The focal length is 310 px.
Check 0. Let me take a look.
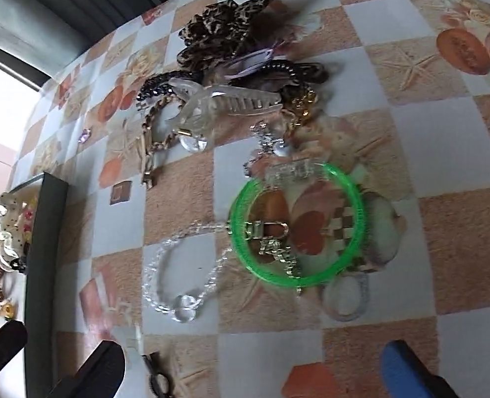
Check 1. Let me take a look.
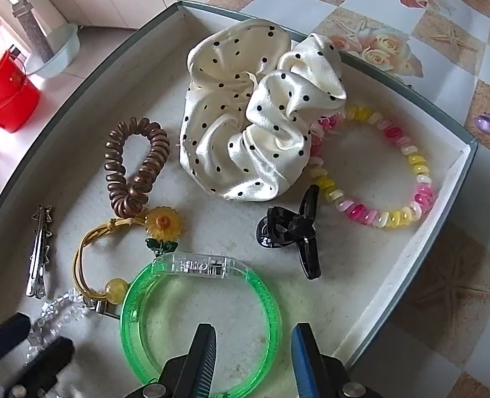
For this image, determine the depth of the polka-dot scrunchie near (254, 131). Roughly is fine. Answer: 14 centimetres
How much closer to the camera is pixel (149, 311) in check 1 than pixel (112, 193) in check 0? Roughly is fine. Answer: 12 centimetres
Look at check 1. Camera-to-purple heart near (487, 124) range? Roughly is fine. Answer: 16 centimetres
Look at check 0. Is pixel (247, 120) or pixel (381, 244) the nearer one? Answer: pixel (381, 244)
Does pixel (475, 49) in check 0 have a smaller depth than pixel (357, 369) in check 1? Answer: nope
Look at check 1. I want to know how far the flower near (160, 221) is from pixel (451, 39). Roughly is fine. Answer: 27 centimetres
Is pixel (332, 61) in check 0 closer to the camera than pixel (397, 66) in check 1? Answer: nope
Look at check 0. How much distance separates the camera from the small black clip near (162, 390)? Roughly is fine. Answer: 17 centimetres
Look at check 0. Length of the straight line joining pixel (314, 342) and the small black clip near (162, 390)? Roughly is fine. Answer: 11 centimetres
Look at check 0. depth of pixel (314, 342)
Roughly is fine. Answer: 15 centimetres
